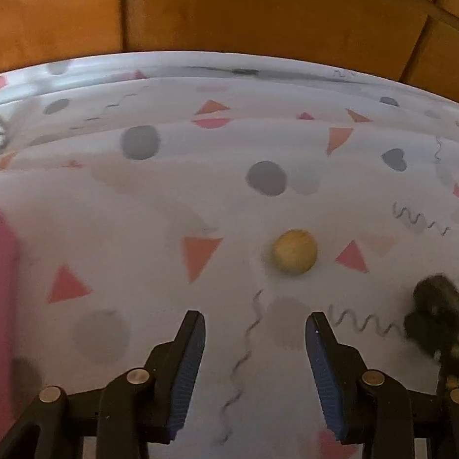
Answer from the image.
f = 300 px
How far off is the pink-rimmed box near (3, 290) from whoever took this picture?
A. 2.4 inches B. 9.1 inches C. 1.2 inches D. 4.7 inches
D
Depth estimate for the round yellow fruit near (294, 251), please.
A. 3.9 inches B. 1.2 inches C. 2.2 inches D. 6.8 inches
D
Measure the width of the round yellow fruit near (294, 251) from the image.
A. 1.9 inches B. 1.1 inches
B
